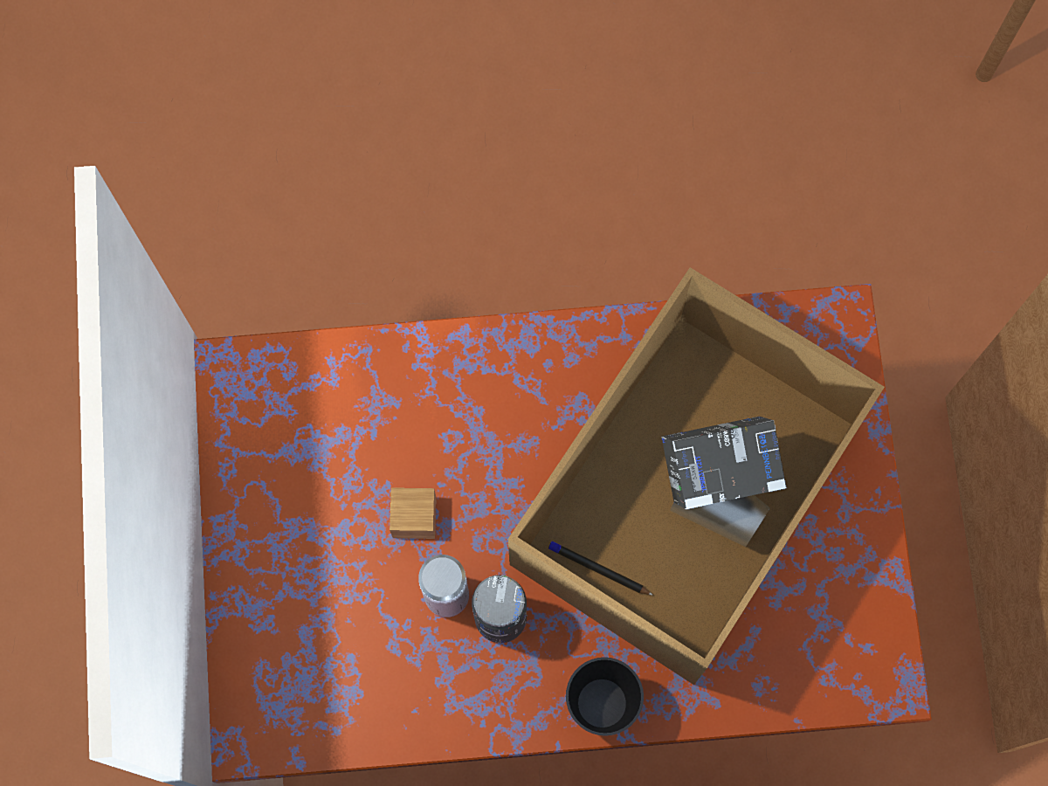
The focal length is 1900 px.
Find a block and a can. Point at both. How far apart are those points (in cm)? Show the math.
Block: at (412, 513), depth ≈ 223.3 cm
Can: at (444, 585), depth ≈ 212.7 cm
Offset in the image plane ≈ 8.5 cm
Depth offset = 223.3 - 212.7 = 10.6 cm
Distance = √(offset in the image plane² + depth offset²) = √(8.5² + 10.6²) = 13.6 cm
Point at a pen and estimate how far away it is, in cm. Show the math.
Location: (598, 568)
Edge pixels: (550, 545), (652, 594)
Size in pixels = √((652 - 550)² + (594 - 545)²) = 113 px
True size ≈ 13.4 cm
Depth = focal length × true size / size in pixels = 1900 × 13.4 / 113 = 225.3 cm
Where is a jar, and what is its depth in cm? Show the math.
Location: (499, 609)
Edge pixels: (472, 608), (526, 608)
Size in pixels = 526 - 472 = 54 px
True size ≈ 5.9 cm
Depth = focal length × true size / size in pixels = 1900 × 5.9 / 54 = 207.6 cm
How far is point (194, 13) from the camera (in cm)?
319.0
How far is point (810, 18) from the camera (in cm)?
318.4
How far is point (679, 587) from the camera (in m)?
2.26
